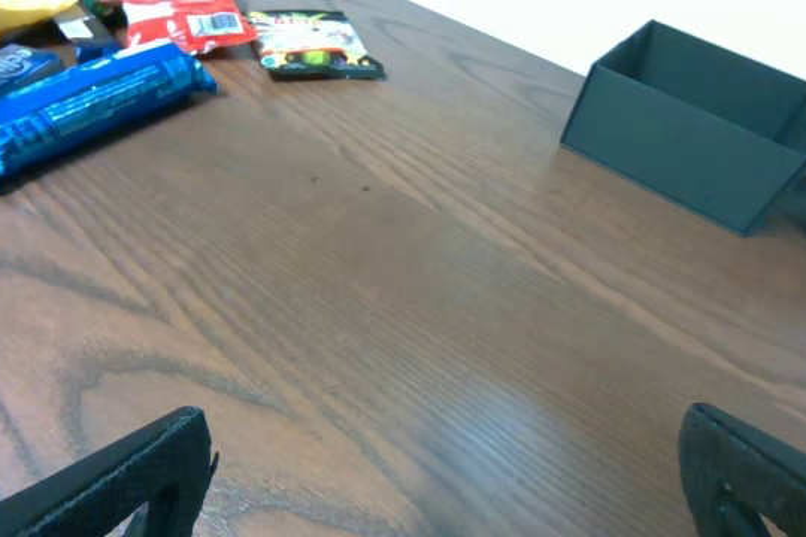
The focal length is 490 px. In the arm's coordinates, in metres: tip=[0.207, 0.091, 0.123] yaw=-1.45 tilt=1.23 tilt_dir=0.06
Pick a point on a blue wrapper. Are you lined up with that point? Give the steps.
Blue wrapper: pixel (29, 126)
Going straight down, the gripper lands: below the image
Error right in the image ~ -0.241 m
Error up in the image ~ 0.226 m
Image right, in the arm's axes = (cos(yaw), sin(yaw)) = (cos(-1.45), sin(-1.45)) = (0.121, -0.993)
Image up, in the arm's axes = (-sin(yaw), cos(yaw)) = (0.993, 0.121)
Move = error right * image right + error up * image up = -0.241 * (0.121, -0.993) + 0.226 * (0.993, 0.121) = (0.195, 0.267) m
New position = tip + move = (0.207, 0.091) + (0.195, 0.267) = (0.402, 0.358) m
Distance to move = sqrt(0.195**2 + 0.267**2) = 0.331 m
Lined up (within 0.02 m)? 0.331 >= 0.02, so no
